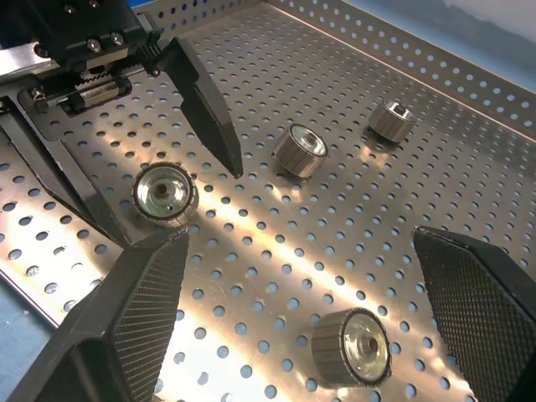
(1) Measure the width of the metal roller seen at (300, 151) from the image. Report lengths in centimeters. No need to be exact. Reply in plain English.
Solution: The true width of the metal roller seen at (300, 151) is 4cm.
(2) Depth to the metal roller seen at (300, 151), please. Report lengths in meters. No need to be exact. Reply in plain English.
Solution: From the viewpoint of this photo, the metal roller seen at (300, 151) is 0.25m away.
